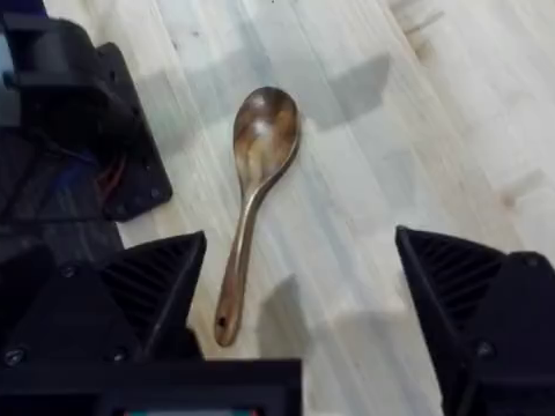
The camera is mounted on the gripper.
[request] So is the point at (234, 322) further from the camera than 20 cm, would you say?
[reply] Yes.
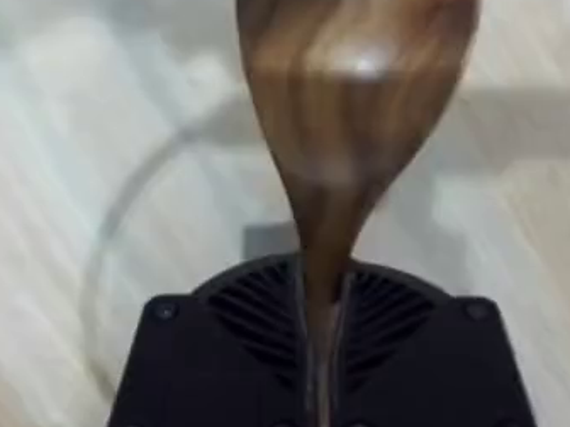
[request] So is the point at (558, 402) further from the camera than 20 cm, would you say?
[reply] Yes.
